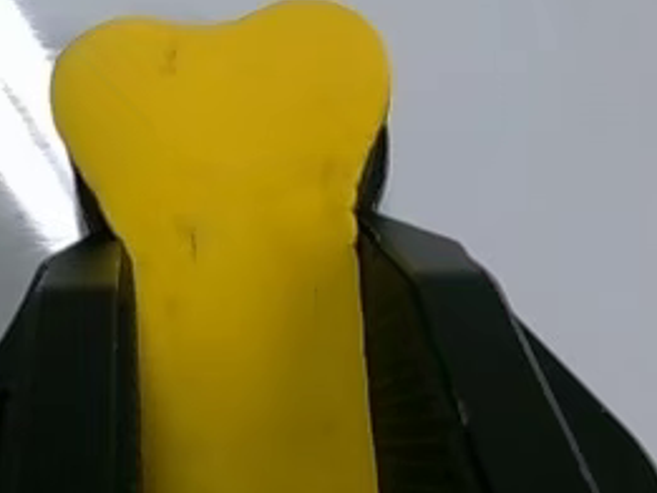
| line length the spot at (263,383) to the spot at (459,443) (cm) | 2.7 |
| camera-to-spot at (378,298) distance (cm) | 9.1 |
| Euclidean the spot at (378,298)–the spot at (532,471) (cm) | 2.6 |
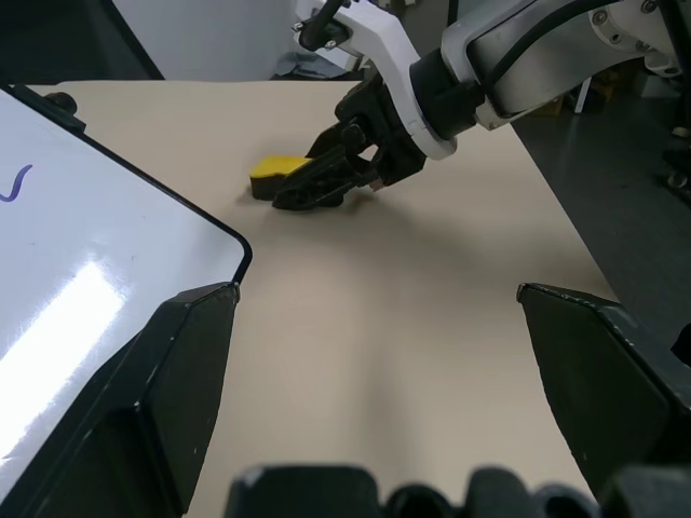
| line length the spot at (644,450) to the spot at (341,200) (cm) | 26.9 |
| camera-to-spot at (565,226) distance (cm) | 30.7 |
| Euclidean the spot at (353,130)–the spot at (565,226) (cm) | 17.0 |
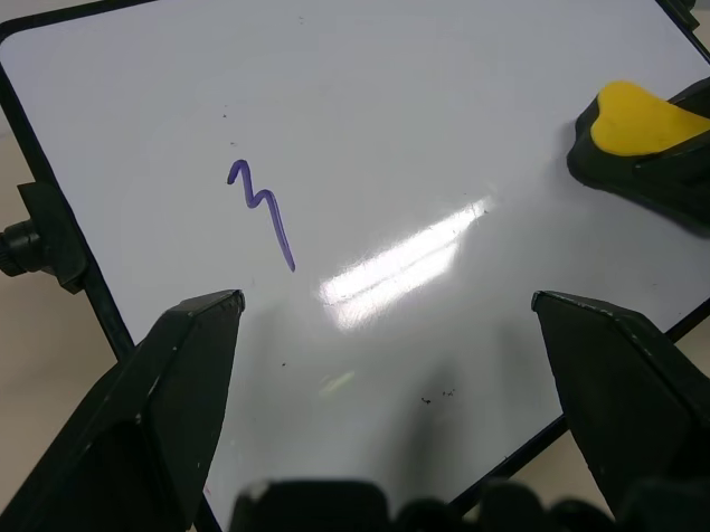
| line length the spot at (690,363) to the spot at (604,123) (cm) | 11.1 |
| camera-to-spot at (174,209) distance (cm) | 13.3 |
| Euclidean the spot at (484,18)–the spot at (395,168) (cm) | 9.0 |
